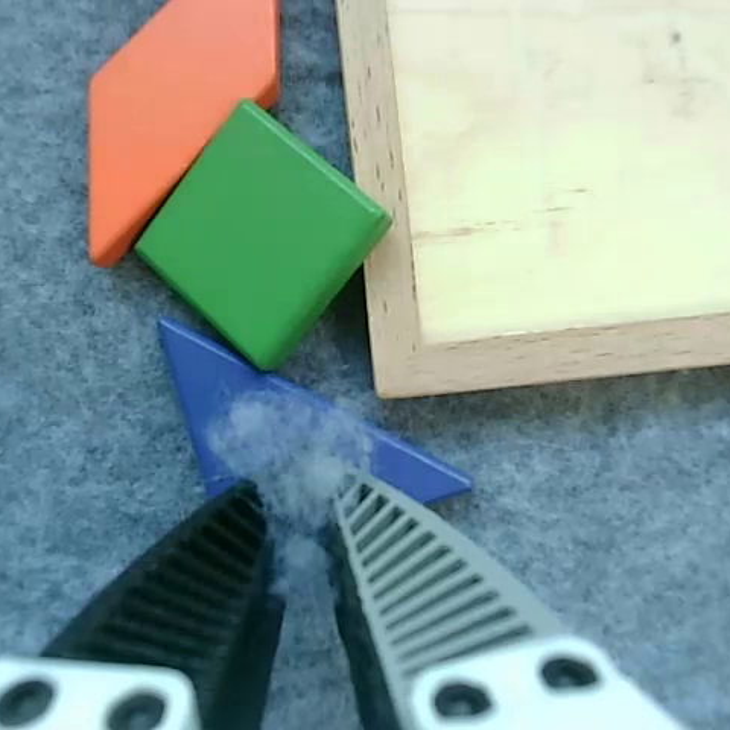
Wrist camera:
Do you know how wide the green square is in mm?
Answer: 35
